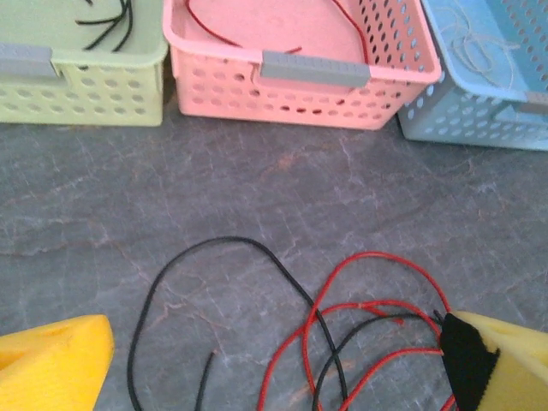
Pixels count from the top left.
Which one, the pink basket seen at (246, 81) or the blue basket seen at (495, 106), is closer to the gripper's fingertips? the pink basket
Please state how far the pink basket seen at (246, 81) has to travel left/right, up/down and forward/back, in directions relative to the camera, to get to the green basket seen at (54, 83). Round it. left: 12 centimeters, then down: 1 centimeter, then back: 3 centimeters
